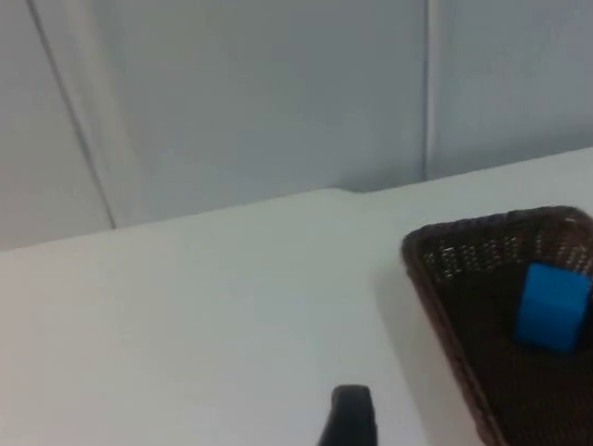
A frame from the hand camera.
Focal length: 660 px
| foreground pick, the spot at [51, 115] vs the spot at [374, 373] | The spot at [374, 373] |
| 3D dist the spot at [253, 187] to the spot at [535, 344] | 0.386 metres |
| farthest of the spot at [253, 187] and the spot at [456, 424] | The spot at [253, 187] |
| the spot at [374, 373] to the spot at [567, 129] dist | 0.484 metres |
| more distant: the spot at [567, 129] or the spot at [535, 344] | The spot at [567, 129] |
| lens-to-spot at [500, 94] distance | 0.821 metres |
